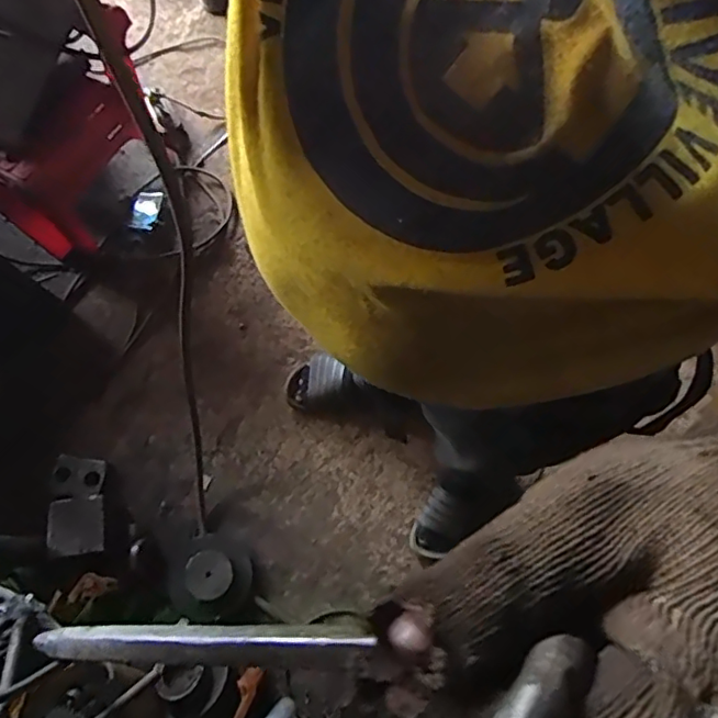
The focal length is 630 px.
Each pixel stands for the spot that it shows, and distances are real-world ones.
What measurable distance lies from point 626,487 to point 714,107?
96mm

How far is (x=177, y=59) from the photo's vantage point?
5.049 ft

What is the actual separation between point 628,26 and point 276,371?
44.92 inches

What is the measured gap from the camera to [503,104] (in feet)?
0.66

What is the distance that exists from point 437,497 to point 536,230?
37.86 inches

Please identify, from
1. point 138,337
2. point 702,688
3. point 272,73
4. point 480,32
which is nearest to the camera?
point 702,688

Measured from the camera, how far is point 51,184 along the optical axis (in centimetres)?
124.8

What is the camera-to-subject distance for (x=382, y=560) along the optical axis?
1.14m

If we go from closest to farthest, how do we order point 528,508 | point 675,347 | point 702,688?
point 702,688 < point 528,508 < point 675,347

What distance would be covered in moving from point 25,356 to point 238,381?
443 mm

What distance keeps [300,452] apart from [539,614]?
1.09m

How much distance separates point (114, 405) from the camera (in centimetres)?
124.9

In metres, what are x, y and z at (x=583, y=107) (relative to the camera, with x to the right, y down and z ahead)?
(0.068, -0.077, 0.191)

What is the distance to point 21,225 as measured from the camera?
4.574ft

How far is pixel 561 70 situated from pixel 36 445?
1247 mm

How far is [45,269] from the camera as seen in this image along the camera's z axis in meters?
1.35

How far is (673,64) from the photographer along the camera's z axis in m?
0.15

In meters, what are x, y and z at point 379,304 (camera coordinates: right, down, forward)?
(0.009, -0.023, 0.267)

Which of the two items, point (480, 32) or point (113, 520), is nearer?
point (480, 32)

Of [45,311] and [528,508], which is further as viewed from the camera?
[45,311]

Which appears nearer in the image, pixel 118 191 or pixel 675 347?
pixel 675 347

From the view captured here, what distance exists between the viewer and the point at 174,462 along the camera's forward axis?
1203mm

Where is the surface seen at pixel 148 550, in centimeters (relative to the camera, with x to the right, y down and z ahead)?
(-37.6, 34.3, 112.3)
